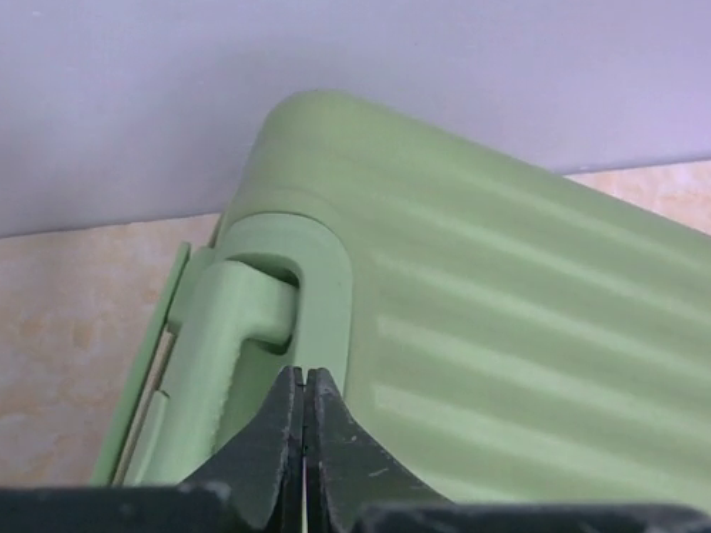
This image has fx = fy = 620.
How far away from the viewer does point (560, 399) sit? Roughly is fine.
Looks like 278 millimeters.
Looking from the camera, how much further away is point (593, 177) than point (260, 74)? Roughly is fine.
It's 319 millimeters farther away.
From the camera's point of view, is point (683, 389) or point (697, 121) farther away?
Point (697, 121) is further away.
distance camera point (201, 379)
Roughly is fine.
219 millimeters or so.
